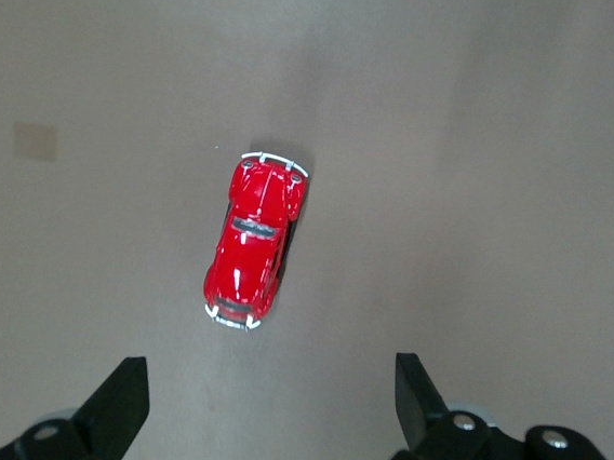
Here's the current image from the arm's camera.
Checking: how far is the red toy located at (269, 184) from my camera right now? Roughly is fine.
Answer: ~25 cm
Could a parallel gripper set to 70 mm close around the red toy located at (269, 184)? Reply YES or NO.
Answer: YES
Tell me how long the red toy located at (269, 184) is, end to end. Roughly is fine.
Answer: ~12 cm
